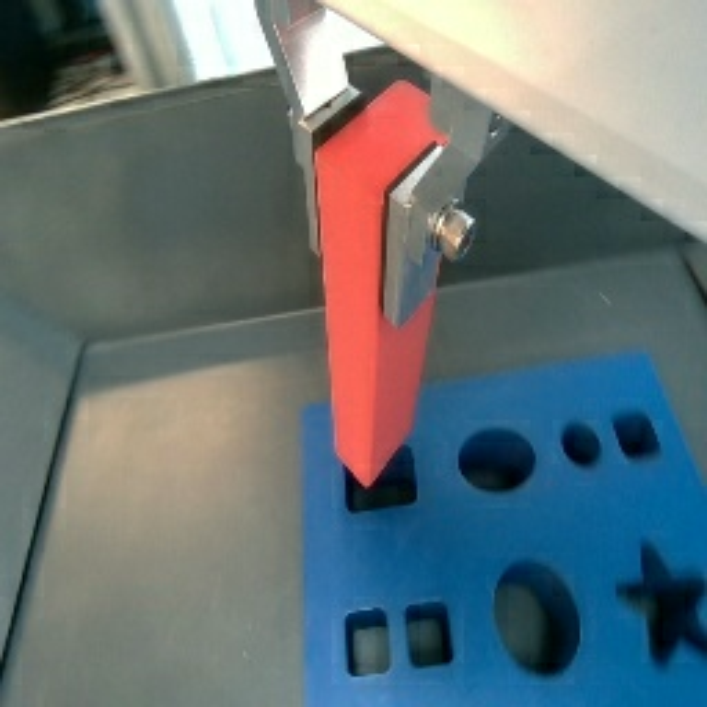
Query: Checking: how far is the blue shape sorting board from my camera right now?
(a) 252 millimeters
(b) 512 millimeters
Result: a
